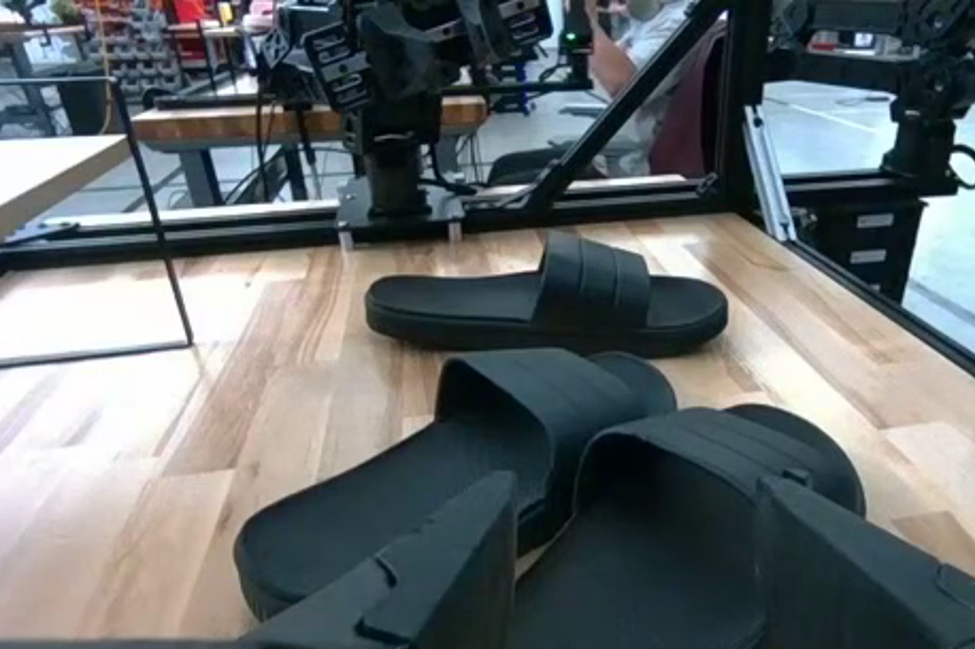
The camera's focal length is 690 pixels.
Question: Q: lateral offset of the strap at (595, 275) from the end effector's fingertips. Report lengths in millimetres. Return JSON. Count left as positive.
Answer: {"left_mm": 4}

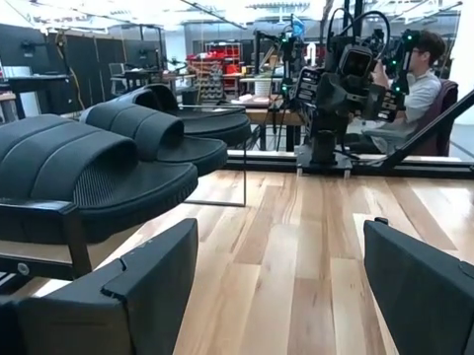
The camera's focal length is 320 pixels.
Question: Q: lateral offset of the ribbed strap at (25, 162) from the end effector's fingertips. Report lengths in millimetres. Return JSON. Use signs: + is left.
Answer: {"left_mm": 151}

